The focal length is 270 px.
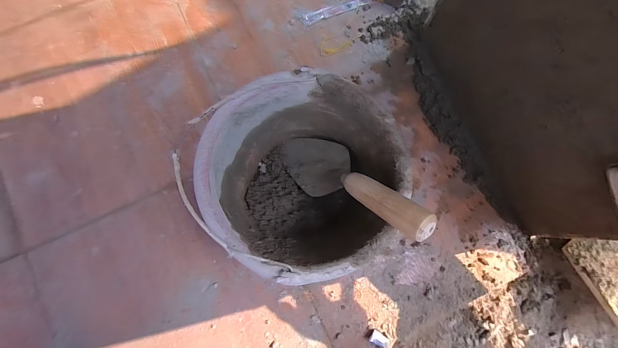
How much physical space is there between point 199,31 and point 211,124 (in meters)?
0.280

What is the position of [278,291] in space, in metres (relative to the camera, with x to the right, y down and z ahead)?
(-0.050, 0.194, 0.444)

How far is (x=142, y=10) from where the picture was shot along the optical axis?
502mm

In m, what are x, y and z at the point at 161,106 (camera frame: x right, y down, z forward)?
(-0.260, -0.120, 0.475)

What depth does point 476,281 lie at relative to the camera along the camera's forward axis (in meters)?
0.454

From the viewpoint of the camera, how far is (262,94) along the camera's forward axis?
0.339m

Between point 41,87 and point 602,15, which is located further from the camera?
point 41,87

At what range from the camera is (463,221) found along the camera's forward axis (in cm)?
46.7

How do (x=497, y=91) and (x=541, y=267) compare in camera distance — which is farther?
(x=541, y=267)

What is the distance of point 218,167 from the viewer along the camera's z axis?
0.338m

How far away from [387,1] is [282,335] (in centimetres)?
62.0

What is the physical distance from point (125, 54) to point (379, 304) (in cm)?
62.5

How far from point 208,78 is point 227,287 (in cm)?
36.7

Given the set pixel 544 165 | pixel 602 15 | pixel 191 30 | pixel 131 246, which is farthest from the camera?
pixel 191 30

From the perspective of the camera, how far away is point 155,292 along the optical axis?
44.9 cm

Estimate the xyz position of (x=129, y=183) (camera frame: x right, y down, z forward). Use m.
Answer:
(-0.292, 0.015, 0.437)

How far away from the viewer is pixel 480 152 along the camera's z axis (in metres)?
0.465

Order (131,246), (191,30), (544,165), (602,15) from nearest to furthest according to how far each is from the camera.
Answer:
(602,15), (544,165), (131,246), (191,30)

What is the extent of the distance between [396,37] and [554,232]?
1.351 ft

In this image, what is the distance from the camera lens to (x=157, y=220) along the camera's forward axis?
0.456 metres

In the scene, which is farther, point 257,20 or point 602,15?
point 257,20

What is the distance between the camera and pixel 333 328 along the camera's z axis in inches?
17.41

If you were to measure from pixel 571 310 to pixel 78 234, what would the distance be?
34.96 inches
